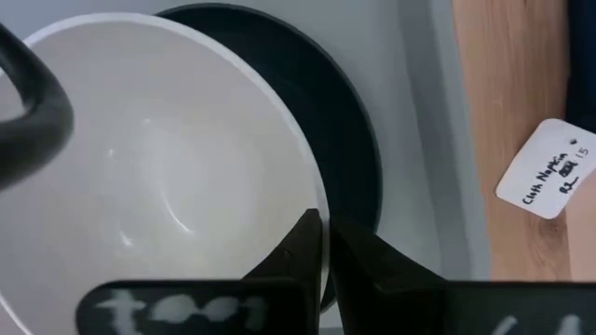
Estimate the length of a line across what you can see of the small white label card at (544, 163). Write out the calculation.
Physical size ≈ 3.5 cm
Opposite edges: (523, 147), (576, 188)
Apparent size = √((576 − 523)² + (188 − 147)²) = 67 px
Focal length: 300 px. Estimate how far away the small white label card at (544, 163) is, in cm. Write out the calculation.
Distance from the camera = focal length × physical size / apparent size = 300 × 3.5 / 67 = 15.7 cm
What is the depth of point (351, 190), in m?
0.173
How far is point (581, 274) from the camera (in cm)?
16.7
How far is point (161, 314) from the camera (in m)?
0.035
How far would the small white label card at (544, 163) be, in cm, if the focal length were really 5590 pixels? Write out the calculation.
Distance from the camera = focal length × physical size / apparent size = 5590 × 3.5 / 67 = 292.0 cm
